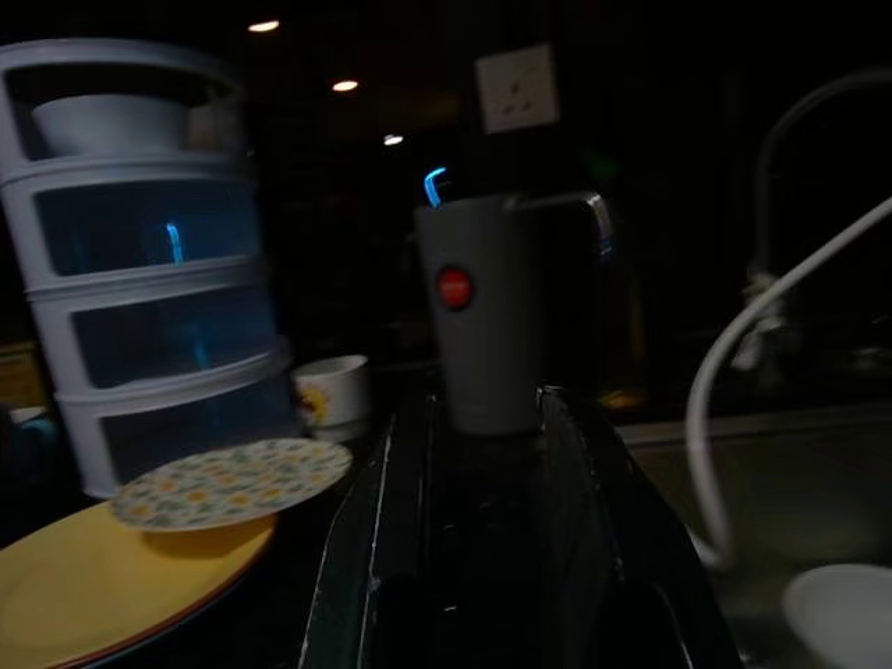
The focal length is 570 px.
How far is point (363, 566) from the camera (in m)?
0.065
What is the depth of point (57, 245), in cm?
50.8
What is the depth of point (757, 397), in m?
0.591
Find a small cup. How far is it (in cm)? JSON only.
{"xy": [332, 396], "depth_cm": 61.2}
